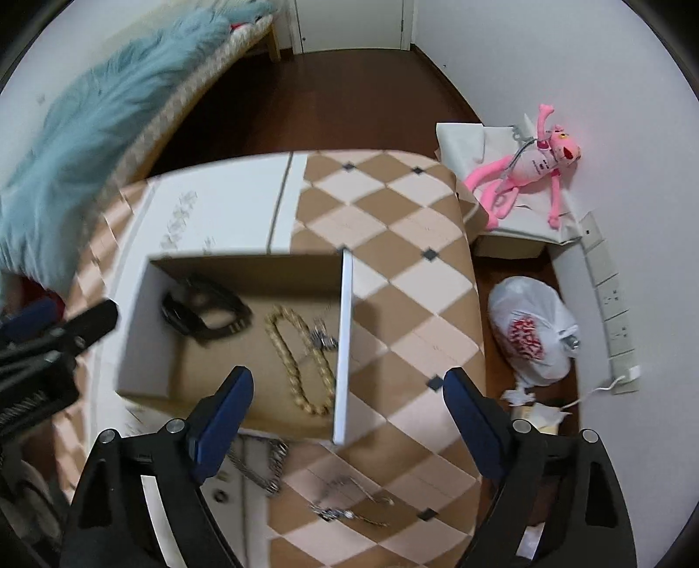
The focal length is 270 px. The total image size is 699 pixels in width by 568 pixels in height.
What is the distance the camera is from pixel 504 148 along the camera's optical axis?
2.067 feet

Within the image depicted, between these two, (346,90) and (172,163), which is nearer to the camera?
(172,163)

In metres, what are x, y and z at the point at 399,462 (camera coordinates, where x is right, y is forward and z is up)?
(0.042, 0.185, -0.134)

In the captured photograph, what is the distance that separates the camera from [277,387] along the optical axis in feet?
0.691

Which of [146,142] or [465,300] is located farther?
[146,142]

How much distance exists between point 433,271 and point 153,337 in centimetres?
26.6

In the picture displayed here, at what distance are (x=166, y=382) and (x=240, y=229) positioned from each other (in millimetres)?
179

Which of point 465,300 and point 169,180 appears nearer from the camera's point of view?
point 465,300

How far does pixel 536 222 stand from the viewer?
0.552 metres

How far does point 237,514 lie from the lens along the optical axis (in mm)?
168

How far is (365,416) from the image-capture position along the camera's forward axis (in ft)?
0.660

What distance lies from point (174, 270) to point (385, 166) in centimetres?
25.6

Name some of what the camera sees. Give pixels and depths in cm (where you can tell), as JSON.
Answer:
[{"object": "tan bead bracelet", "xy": [284, 344]}, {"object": "white plastic bag", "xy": [528, 331], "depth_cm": 47.8}, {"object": "silver chain", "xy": [257, 476]}, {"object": "black watch", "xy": [183, 317], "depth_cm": 20.9}, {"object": "pink plush toy", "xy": [528, 171], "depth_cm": 53.1}, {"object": "open cardboard box", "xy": [143, 331], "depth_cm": 18.1}]

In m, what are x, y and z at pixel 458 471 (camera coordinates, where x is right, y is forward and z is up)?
(0.093, 0.178, -0.146)

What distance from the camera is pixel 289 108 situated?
108.7 cm

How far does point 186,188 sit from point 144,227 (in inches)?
3.22

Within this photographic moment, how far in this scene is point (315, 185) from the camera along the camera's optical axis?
0.947ft

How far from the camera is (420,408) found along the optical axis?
201 millimetres
